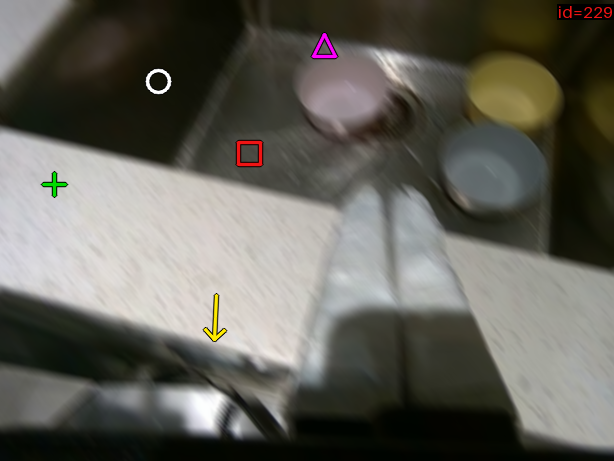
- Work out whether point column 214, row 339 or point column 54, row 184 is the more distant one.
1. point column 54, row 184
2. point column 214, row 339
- 1
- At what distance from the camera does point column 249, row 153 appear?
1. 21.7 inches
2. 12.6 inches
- 1
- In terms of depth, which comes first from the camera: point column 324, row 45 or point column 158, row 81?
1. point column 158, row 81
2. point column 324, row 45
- 1
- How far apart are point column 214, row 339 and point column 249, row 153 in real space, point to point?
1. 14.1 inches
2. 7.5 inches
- 1
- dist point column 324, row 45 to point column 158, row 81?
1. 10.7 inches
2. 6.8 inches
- 1
